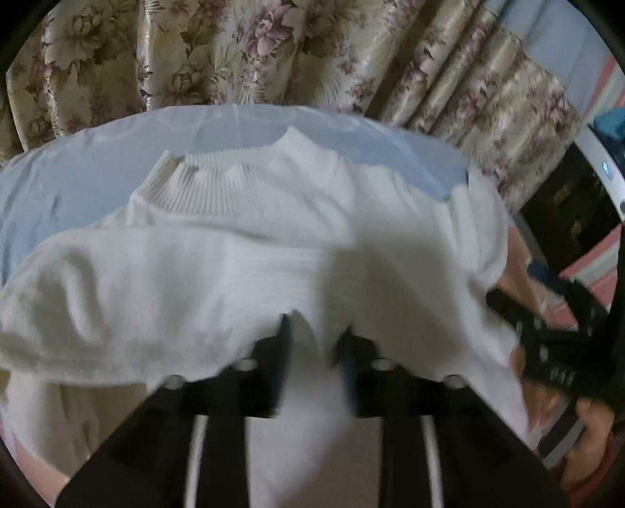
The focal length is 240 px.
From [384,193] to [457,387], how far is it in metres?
0.201

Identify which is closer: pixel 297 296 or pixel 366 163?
pixel 297 296

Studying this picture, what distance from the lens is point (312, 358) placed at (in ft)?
0.451

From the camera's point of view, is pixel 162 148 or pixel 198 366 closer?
pixel 198 366

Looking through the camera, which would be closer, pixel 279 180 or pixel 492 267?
pixel 279 180

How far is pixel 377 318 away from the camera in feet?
0.545

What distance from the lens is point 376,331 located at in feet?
0.526

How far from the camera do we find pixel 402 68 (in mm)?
409

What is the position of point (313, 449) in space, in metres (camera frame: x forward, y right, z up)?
(0.108, 0.001, -0.114)

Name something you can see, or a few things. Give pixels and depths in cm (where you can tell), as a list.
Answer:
- ribbed collar [203,192]: 17.6 cm
- white knit sweater [242,258]: 14.9 cm
- dark cabinet [574,206]

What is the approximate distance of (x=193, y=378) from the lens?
0.358 feet

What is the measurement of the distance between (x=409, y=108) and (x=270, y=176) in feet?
1.555

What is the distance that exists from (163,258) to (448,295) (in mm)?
235

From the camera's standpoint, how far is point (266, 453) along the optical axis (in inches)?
3.97

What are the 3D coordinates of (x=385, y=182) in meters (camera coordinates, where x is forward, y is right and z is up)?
(0.239, 0.078, 0.079)

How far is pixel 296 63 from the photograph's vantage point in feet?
1.280

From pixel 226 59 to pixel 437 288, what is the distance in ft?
1.778

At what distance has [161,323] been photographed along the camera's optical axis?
11.8 centimetres
